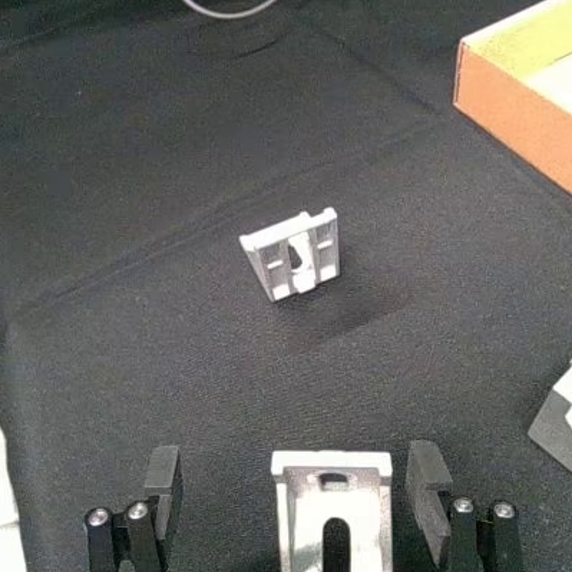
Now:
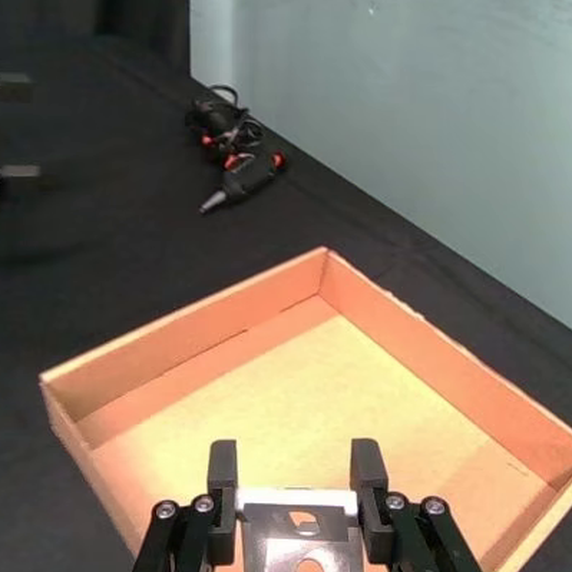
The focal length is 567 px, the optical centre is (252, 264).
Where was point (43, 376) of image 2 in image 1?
[464, 39]
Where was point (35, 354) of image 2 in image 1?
[416, 54]
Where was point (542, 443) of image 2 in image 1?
out of view
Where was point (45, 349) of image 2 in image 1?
[424, 51]
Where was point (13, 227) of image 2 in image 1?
out of view
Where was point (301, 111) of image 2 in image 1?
out of view
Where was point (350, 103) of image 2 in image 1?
out of view
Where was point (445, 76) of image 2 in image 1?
out of view
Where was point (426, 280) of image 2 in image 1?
out of view
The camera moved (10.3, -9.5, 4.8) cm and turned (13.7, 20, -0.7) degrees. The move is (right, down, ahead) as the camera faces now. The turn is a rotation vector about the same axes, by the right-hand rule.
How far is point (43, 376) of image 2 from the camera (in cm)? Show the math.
Same point in image 1: (464, 39)
Lens distortion: small
Without the rotation = (464, 39) rotated by (-13.7, -20, 0.7) degrees = (252, 196)
Parallax in x = 252 - 43 = 209 px
Pixels from centre = 252 - 252 = 0 px
Depth = (focal length × move right - pixels from centre × move ahead) / parallax = (567 × 10.3 - 0 × 4.8) / 209 = (5840.1 - 0) / 209 = 5840.1 / 209 = 27.9 cm
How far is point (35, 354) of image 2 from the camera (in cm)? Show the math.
Same point in image 1: (416, 54)
Lens distortion: small
Without the rotation = (416, 54) rotated by (-13.7, -20, 0.7) degrees = (211, 205)
Parallax in x = 211 - 35 = 176 px
Pixels from centre = 211 - 252 = -41 px
Depth = (focal length × move right - pixels from centre × move ahead) / parallax = (567 × 10.3 - (-41) × 4.8) / 176 = (5840.1 - (-196.8)) / 176 = 6036.9 / 176 = 34.3 cm
